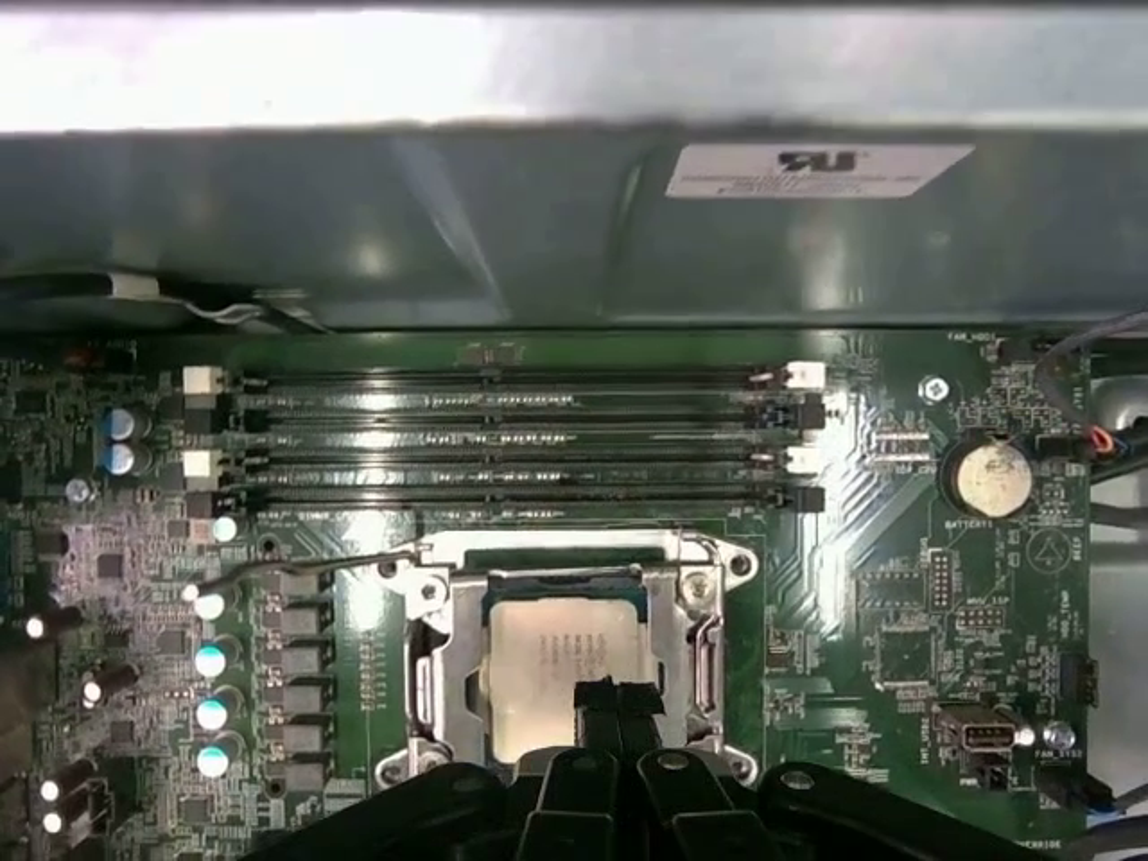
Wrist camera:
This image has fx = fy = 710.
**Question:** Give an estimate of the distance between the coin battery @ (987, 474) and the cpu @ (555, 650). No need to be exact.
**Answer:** Approx. 0.12 m

